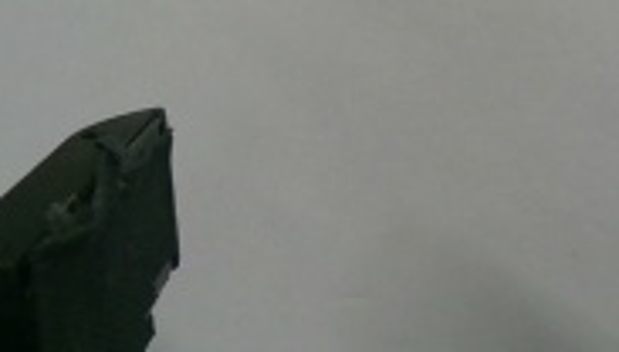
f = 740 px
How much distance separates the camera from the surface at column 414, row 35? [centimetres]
Roughly 16.8 centimeters.
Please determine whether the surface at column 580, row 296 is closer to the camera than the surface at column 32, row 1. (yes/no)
Yes.
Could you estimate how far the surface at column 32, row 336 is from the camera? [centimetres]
Roughly 6.9 centimeters.
